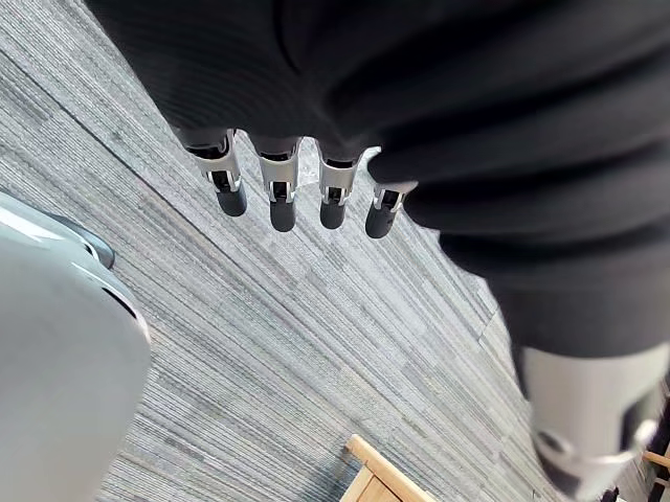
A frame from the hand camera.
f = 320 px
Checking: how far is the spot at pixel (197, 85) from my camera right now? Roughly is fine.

7 centimetres

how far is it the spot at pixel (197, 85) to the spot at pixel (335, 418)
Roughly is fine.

74 centimetres

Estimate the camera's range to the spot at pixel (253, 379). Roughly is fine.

60 centimetres

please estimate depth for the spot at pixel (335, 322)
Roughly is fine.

68 centimetres

